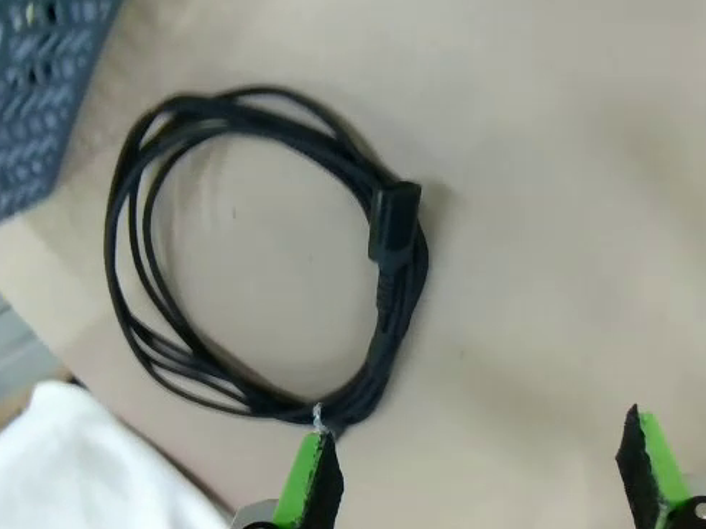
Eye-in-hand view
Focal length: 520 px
How much is the distance from the spot at pixel [171, 355] to the spot at pixel [273, 216]? [centimeters]
10.5 cm
Along the viewing direction, how far away is the spot at pixel [171, 355]? [centimeters]
28.0 cm
If I'm looking through this camera, how far away is the spot at pixel [476, 282]? [centimeters]
22.0 cm
Looking at this photo, what's the depth of the spot at pixel [526, 373]? [centimeters]
22.5 cm
Tell me the distance between the spot at pixel [476, 282] and the spot at pixel [526, 373]. [centimeters]
4.9 cm
Can you tell how far the spot at pixel [286, 233] is from the camera? [centimeters]
24.5 cm
